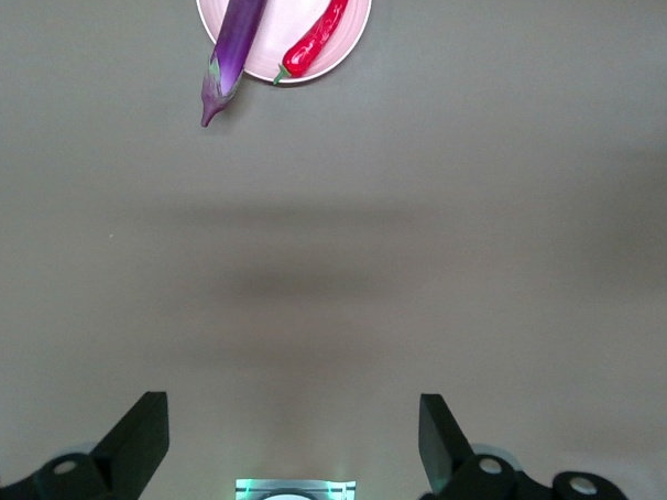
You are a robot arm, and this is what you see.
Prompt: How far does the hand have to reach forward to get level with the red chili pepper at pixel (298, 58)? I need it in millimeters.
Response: 347 millimeters

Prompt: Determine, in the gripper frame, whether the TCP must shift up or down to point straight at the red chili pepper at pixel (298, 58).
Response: up

